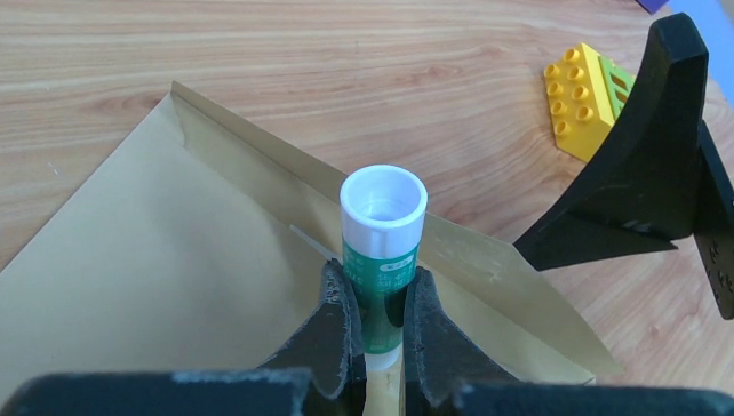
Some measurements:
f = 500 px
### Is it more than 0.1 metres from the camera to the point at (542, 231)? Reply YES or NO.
YES

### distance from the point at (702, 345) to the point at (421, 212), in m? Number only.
0.288

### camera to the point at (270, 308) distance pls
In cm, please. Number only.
16.0

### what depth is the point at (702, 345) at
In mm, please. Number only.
297

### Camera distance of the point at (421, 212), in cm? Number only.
10.9

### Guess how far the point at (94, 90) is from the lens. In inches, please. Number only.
6.3

